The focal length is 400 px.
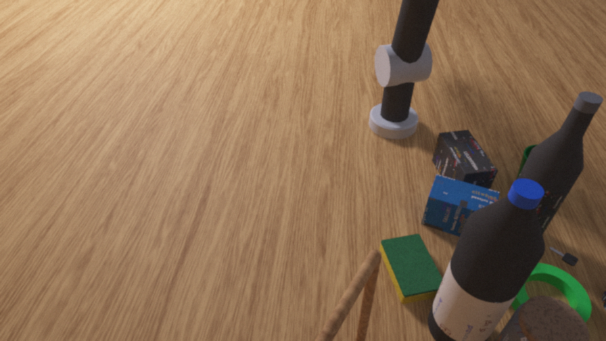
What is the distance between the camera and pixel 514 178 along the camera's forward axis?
34.31 inches

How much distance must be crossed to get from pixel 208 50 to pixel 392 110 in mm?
699

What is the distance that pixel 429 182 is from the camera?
2.846 ft

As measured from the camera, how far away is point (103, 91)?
1.160 metres

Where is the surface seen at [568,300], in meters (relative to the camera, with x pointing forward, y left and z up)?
(0.661, -0.435, -0.212)

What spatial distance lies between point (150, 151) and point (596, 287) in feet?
3.061

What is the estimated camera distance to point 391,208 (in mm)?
815

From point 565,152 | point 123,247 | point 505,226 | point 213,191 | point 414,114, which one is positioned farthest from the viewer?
point 414,114

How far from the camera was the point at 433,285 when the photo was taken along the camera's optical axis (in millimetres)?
654

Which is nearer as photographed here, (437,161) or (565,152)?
(565,152)

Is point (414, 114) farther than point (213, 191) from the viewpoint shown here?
Yes

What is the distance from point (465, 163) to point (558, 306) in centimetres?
33.9

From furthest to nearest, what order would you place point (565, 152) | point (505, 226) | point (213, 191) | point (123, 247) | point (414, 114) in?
point (414, 114)
point (213, 191)
point (123, 247)
point (565, 152)
point (505, 226)

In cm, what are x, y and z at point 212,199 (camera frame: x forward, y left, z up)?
(84.3, 18.9, -6.0)

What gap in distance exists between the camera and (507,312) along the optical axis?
64.9 cm

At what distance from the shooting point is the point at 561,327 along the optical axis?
1.596 feet

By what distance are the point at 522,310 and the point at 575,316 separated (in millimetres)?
61

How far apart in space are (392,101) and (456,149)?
19.2 cm

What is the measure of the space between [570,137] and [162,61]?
1.131 meters

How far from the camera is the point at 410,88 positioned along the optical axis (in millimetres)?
911

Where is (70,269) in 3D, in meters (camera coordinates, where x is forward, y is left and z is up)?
(0.724, 0.417, -0.178)

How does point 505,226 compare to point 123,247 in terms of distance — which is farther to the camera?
point 123,247

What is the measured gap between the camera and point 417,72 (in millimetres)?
868
